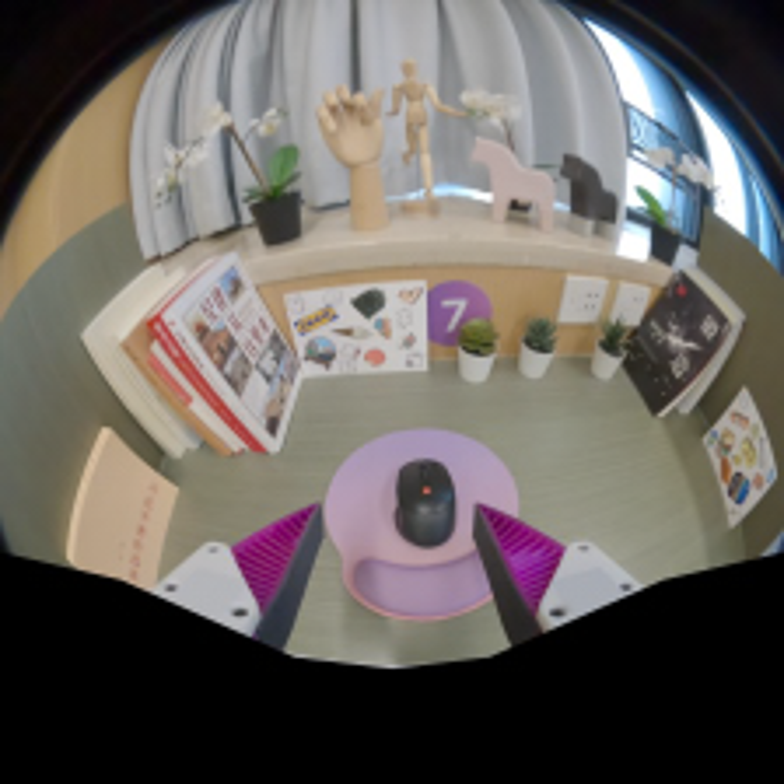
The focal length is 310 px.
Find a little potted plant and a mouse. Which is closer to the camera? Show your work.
Little potted plant: pixel (537, 348), depth: about 44.4 cm
Mouse: pixel (425, 488), depth: about 31.1 cm
Depths: 31.1 < 44.4
Answer: mouse
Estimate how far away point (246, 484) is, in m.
0.37
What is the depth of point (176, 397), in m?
0.32
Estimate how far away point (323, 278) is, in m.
0.41
